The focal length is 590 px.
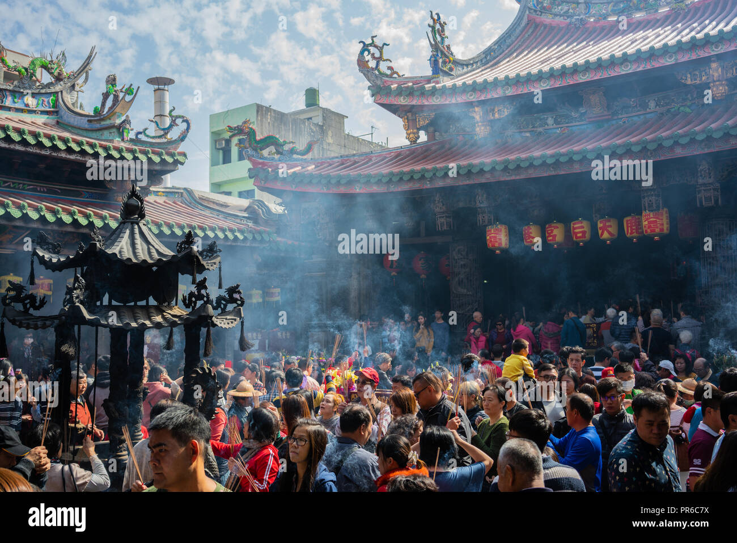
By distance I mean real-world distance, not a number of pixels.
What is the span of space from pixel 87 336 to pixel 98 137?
3.65 m

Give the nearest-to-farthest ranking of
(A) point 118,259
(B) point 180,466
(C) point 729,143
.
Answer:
1. (B) point 180,466
2. (A) point 118,259
3. (C) point 729,143

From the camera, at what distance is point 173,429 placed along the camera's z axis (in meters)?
2.67

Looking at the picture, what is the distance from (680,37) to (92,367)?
11.7 meters

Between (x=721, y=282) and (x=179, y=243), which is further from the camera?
(x=721, y=282)

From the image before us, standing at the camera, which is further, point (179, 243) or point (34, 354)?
point (34, 354)

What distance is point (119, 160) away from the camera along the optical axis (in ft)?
34.4

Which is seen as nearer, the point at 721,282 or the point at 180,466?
the point at 180,466

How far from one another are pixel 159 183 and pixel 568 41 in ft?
31.1

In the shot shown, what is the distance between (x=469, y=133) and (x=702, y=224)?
503cm

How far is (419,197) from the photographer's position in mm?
12133

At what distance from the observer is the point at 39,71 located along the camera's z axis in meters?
11.1

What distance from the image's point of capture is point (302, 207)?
42.0 feet

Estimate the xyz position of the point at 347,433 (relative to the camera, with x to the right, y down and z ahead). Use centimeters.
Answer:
(-13, 102, 371)

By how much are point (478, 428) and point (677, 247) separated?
364 inches

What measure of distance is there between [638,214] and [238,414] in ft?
28.2

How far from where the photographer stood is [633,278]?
12602 mm

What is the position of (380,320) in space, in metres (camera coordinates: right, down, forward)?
(0.25, 1.05, 12.55)

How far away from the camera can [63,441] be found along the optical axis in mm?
4445

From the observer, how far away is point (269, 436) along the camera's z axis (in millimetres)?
3879

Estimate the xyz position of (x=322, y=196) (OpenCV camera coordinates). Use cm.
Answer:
(-97, -160, 1248)

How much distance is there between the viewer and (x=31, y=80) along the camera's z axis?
33.8ft

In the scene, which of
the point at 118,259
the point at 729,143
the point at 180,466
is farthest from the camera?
the point at 729,143
